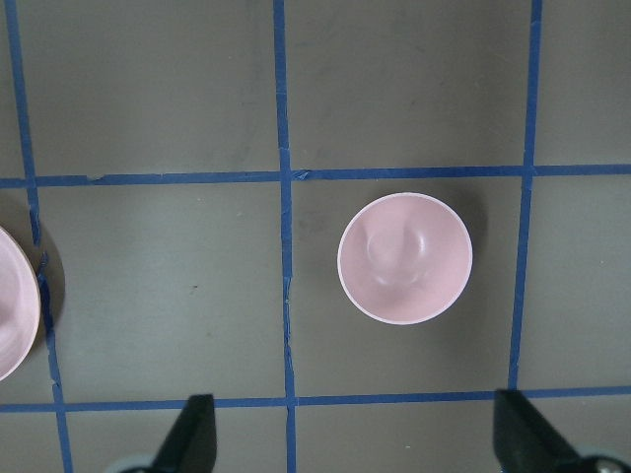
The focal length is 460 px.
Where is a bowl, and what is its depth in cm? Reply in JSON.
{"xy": [405, 258], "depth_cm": 45.2}
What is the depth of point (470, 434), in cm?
49.6
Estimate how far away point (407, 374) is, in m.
0.48
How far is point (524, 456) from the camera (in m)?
0.12
